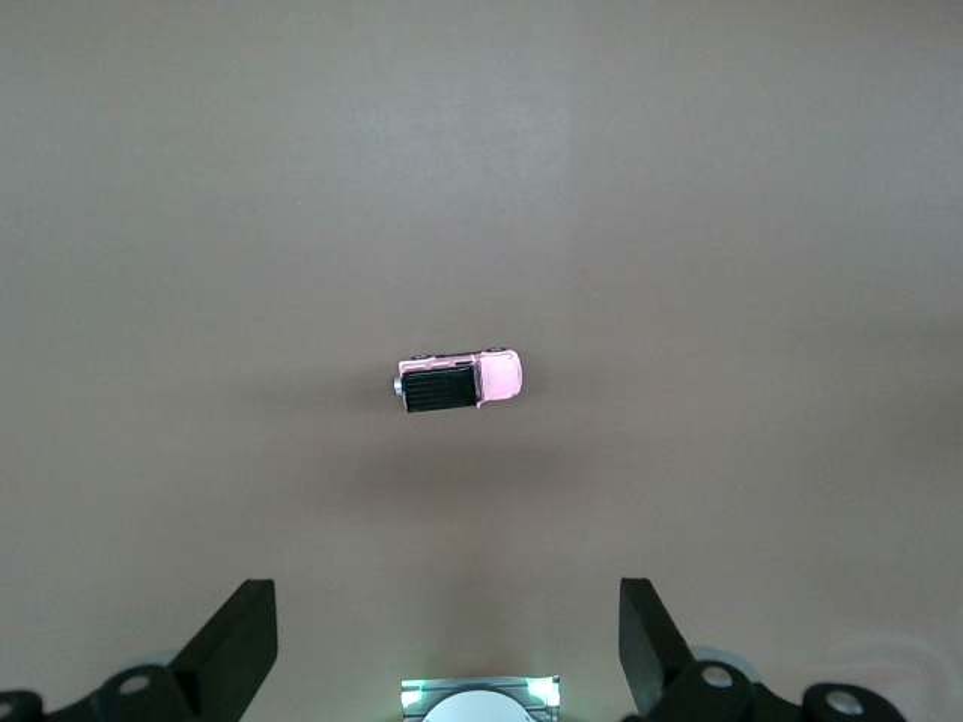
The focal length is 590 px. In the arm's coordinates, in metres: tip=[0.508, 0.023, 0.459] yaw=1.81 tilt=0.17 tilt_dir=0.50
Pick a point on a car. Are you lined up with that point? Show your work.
Car: pixel (437, 382)
Going straight down, the gripper lands at: (456, 317)
Offset right in the image ≈ -0.021 m
Offset up in the image ≈ -0.058 m
Image right, in the arm's axes = (cos(yaw), sin(yaw)) = (cos(1.81), sin(1.81)) = (-0.237, 0.972)
Image up, in the arm's axes = (-sin(yaw), cos(yaw)) = (-0.972, -0.237)
Move = offset right × image right + offset up × image up = -0.021 × (-0.237, 0.972) + (-0.058) × (-0.972, -0.237) = (0.061, -0.007) m
Goal = tip + move = (0.508, 0.023) + (0.061, -0.007) = (0.569, 0.016) m
Distance to move = √(0.061² + (-0.007)²) = 0.061 m
Lined up (within 0.02 m)? 0.061 ≥ 0.02, so no
